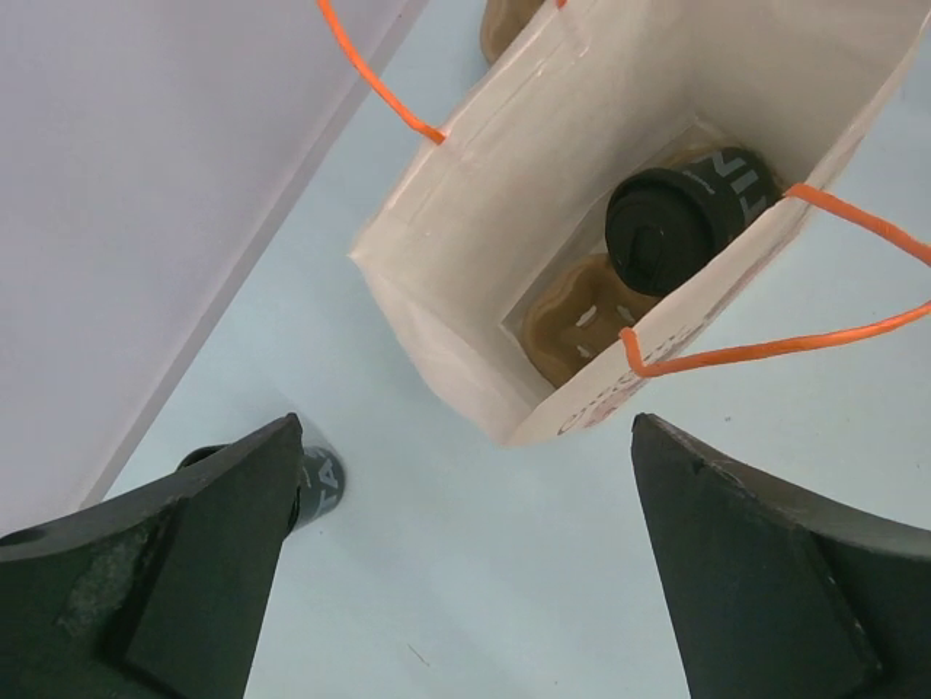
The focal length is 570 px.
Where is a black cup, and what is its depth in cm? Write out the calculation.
Location: (674, 217)
Opposite edges: (614, 269), (746, 150)
Size in pixels = sqrt((746 - 614)**2 + (269 - 150)**2) = 178 px
Real size ~ 11.4 cm
Distance from the camera = focal length * real size / size in pixels = 570 * 11.4 / 178 = 36.5 cm
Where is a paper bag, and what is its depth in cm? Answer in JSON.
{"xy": [605, 86], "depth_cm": 30.8}
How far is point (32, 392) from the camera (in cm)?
53.1
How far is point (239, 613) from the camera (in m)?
0.108
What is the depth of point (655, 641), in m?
0.444
